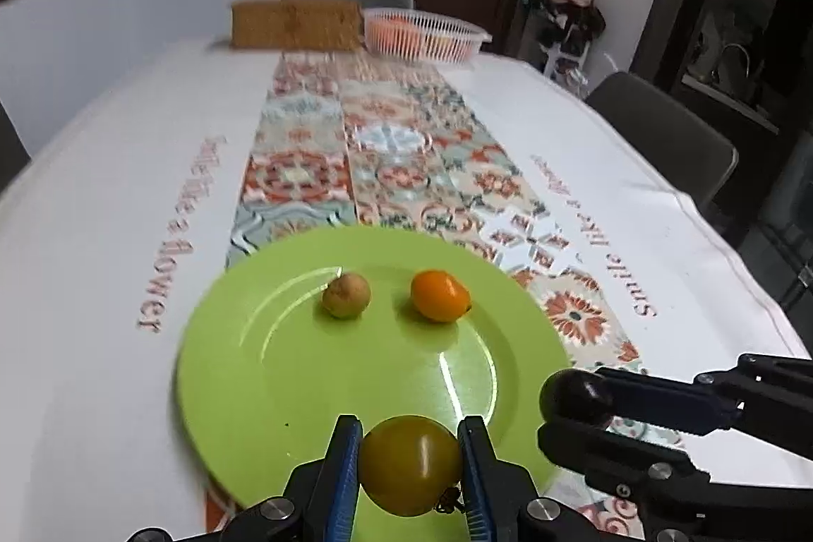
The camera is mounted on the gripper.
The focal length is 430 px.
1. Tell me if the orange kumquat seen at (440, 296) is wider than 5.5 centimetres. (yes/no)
No
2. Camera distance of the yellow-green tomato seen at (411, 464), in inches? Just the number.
4.0
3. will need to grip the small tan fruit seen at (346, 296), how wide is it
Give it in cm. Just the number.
2.7
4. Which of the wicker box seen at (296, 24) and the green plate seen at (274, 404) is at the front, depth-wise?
green plate
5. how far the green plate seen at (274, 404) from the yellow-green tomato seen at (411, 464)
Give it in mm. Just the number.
133
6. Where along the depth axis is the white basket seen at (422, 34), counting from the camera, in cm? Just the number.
71.0
